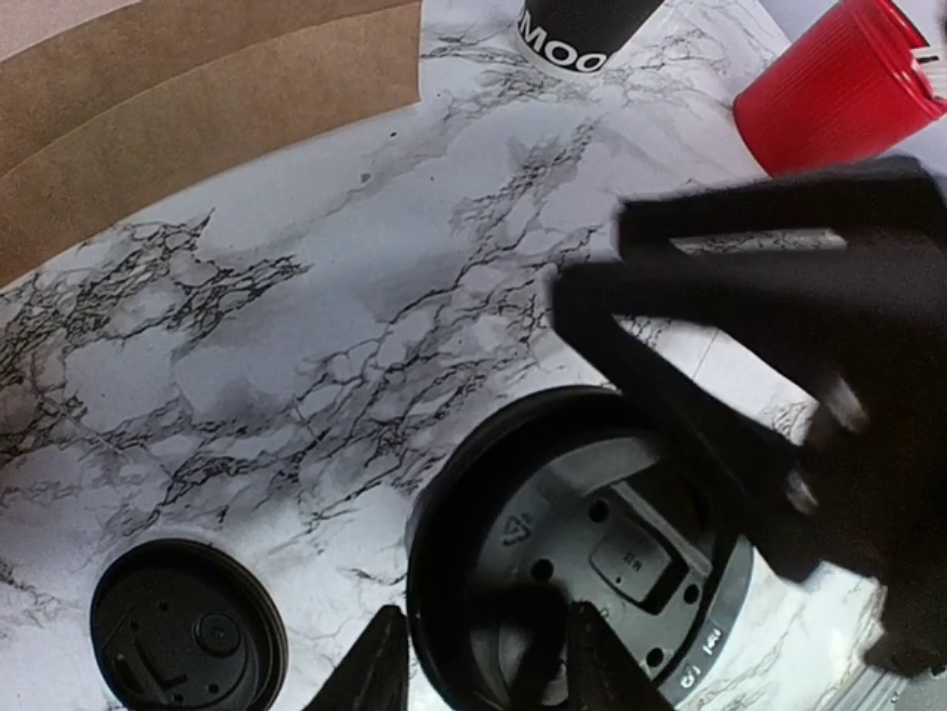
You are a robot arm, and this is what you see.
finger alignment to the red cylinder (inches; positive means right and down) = [+9.3, -5.9]
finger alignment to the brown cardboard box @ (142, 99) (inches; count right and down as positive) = [-5.5, -4.8]
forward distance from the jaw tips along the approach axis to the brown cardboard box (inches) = 4.7
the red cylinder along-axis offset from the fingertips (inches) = 9.0
